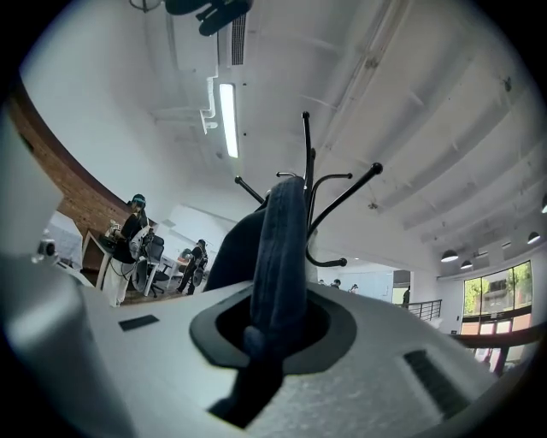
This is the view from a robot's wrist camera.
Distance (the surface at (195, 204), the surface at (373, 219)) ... 16.1 feet.
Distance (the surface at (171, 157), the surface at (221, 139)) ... 4.2 feet.
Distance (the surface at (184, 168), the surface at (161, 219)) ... 4.5 feet.
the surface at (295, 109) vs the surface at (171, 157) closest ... The surface at (295, 109).
